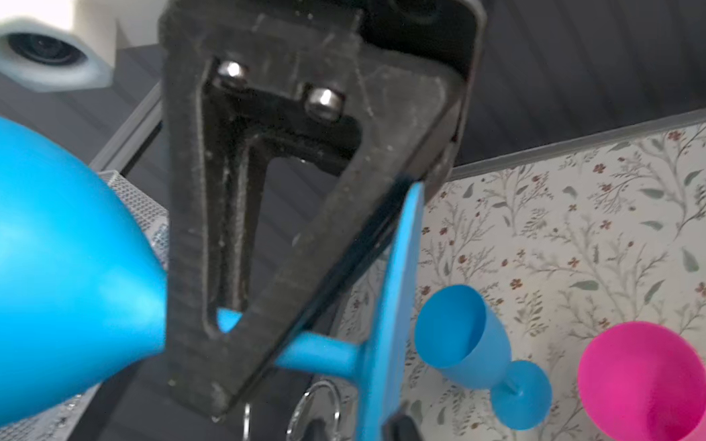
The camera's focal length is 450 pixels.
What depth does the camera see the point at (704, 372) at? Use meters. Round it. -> I'd estimate 0.30 m.
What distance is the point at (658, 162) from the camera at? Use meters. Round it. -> Roughly 0.59 m.
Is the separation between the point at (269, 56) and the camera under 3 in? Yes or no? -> No.
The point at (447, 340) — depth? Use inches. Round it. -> Maybe 20 in.
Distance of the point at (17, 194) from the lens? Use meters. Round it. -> Somewhere near 0.10 m.
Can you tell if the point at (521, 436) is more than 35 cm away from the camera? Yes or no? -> Yes.
